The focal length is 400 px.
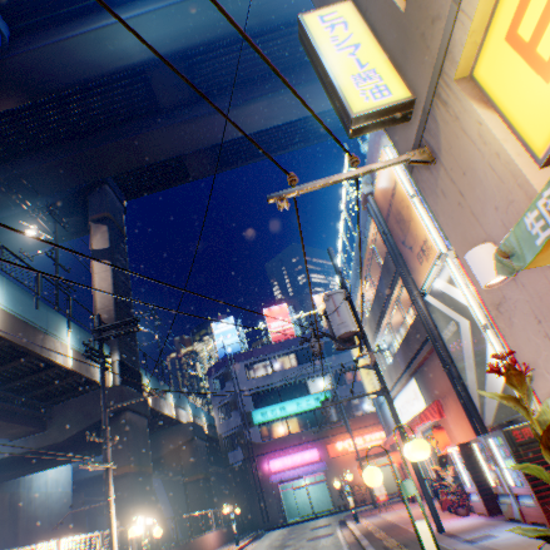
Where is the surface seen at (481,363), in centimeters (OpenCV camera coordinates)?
(559, 246, 1128)

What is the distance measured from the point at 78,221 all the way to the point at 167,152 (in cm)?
872

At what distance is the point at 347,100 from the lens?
5.74 m

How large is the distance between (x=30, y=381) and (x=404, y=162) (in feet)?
65.0

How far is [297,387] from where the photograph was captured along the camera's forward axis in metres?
39.4

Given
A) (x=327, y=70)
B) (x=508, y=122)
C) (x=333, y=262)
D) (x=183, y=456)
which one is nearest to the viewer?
(x=508, y=122)

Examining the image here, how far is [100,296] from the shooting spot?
24.7 m

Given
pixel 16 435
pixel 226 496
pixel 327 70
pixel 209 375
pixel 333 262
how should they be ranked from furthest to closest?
pixel 226 496 → pixel 209 375 → pixel 16 435 → pixel 333 262 → pixel 327 70

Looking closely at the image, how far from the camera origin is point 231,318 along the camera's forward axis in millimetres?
44208

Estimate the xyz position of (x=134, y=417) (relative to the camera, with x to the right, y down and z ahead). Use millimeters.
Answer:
(-7938, 8090, 21737)

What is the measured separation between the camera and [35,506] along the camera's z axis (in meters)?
24.9

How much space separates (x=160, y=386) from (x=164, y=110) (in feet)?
65.0

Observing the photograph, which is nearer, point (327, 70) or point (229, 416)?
point (327, 70)

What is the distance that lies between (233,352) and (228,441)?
882 cm

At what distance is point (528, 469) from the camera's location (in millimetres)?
3881

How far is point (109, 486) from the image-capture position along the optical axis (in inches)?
502

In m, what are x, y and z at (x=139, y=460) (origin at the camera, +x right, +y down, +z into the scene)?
(-7.33, 10.05, 20.76)

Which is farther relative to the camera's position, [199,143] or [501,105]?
[199,143]

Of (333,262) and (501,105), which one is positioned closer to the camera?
(501,105)

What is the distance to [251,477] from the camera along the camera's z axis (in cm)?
3526

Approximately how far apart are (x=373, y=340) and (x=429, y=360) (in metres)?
7.22

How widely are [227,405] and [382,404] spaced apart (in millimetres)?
18998

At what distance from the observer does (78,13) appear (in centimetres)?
2076
